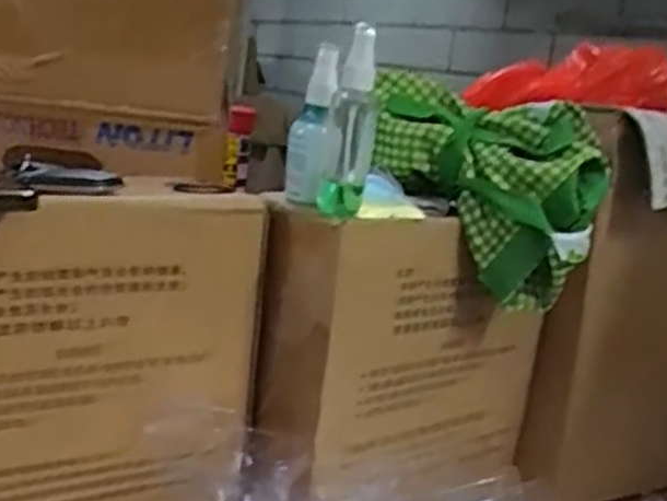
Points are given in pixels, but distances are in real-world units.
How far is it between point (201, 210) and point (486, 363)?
312 mm

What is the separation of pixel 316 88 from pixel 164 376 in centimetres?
24.7

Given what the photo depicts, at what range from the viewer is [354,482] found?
0.667 meters

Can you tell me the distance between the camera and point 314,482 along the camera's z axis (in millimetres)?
629

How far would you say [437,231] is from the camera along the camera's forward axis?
0.671 m

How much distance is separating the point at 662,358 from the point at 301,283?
452mm

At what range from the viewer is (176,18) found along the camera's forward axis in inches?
35.82

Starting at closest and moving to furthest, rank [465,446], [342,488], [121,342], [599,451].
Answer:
[121,342], [342,488], [465,446], [599,451]

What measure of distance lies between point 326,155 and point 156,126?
0.240 metres

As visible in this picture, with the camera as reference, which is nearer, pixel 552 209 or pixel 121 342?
pixel 121 342

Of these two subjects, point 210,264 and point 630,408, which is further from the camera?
point 630,408

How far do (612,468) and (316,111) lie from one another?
48.0cm

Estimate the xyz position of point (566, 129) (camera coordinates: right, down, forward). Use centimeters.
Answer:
(19.2, -9.9, 70.8)

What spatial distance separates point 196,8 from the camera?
35.24 inches

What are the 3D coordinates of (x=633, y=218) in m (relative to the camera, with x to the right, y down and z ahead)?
(0.275, -0.029, 0.786)

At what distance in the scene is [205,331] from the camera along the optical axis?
635 millimetres

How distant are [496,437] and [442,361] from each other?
0.124 m

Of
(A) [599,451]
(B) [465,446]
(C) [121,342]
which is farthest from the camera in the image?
(A) [599,451]

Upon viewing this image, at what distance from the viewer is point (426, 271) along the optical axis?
0.678 meters

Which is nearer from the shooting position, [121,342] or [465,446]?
[121,342]

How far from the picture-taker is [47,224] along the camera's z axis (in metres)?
0.550

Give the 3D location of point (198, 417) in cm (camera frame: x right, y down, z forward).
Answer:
(-10.2, 12.5, 63.8)

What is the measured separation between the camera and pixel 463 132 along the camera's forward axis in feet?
2.332
